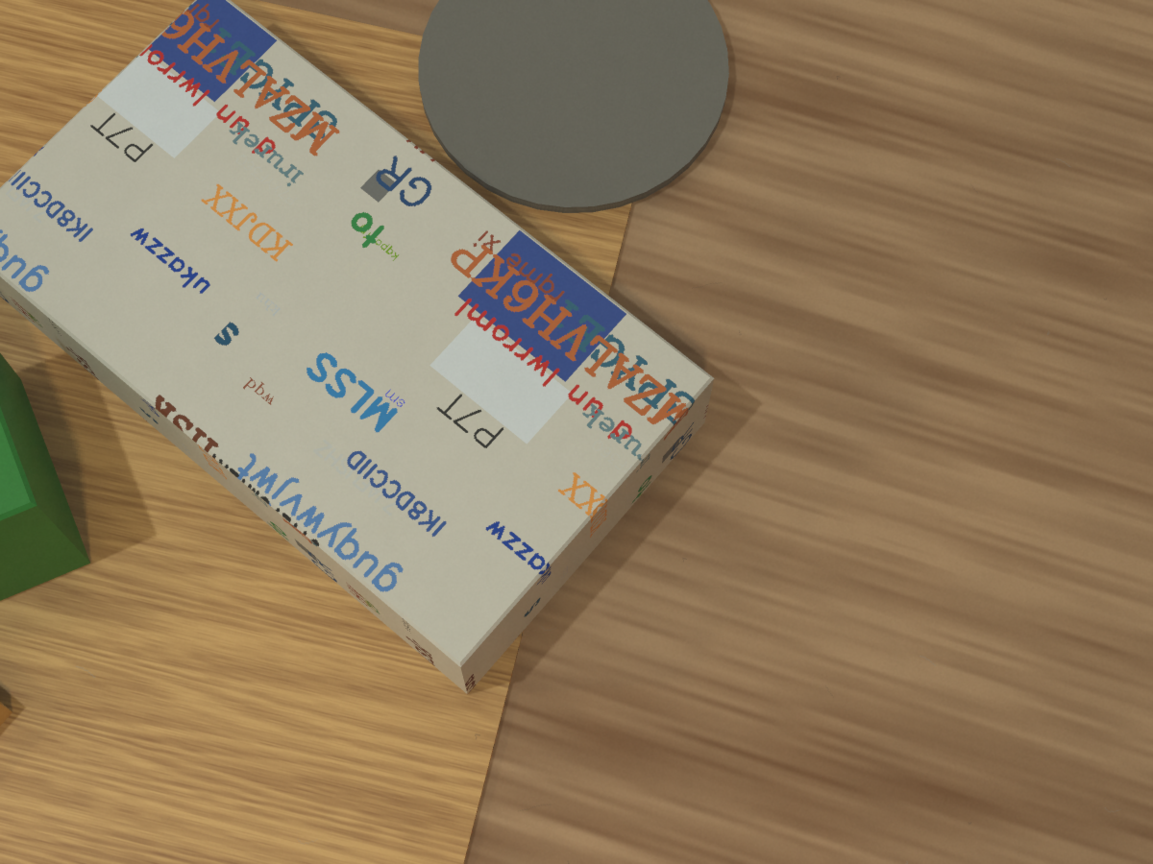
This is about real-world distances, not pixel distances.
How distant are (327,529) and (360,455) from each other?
0.021 m

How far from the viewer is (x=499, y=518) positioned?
482mm

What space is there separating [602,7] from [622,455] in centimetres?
15.3

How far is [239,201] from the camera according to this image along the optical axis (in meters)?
0.509

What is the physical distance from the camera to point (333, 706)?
19.84 inches

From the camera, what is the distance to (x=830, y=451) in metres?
0.529

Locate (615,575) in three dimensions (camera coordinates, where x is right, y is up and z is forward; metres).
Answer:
(0.010, -0.039, 0.518)

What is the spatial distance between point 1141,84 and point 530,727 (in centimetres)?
26.0

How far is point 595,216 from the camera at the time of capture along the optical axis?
54.9cm

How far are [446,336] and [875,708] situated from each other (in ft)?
0.490

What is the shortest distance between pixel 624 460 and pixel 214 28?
0.544 ft

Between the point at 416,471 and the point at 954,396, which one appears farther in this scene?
the point at 954,396

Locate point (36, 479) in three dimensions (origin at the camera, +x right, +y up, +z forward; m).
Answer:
(-0.134, -0.012, 0.479)

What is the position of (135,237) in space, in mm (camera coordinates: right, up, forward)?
(-116, 51, 505)

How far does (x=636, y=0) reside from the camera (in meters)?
0.566

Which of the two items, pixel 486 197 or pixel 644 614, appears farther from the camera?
pixel 486 197

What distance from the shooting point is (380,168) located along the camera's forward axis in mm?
512

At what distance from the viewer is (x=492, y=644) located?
486 mm

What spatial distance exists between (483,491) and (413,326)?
4.8cm

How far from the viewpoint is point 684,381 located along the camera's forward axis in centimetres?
49.3
